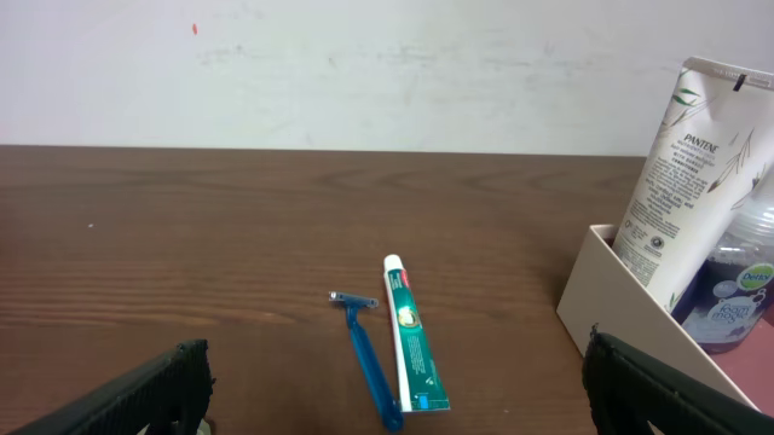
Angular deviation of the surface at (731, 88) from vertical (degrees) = 9°
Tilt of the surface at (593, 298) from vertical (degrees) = 2°
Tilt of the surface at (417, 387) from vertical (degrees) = 80°
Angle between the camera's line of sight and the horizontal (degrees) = 33°
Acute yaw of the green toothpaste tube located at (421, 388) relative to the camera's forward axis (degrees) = 11°
